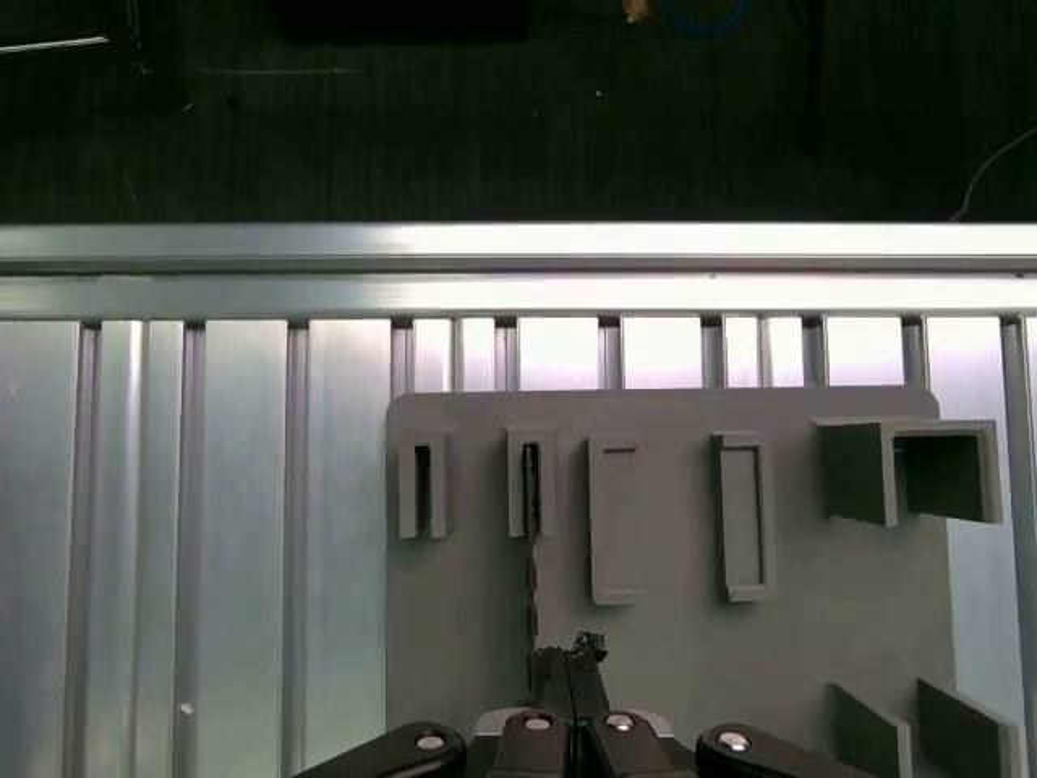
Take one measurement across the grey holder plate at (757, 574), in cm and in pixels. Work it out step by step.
Real size ≈ 20.7 cm
Edge pixels: (388, 581), (948, 581)
Size in pixels = 948 - 388 = 560 px
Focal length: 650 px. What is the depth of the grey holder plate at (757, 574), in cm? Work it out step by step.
Distance = focal length · real size / size in pixels = 650 · 20.7 / 560 = 24.0 cm
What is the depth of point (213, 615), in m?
0.237
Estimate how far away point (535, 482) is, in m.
0.227
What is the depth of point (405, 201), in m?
1.046
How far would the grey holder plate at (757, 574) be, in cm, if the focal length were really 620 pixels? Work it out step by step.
Distance = focal length · real size / size in pixels = 620 · 20.7 / 560 = 22.9 cm
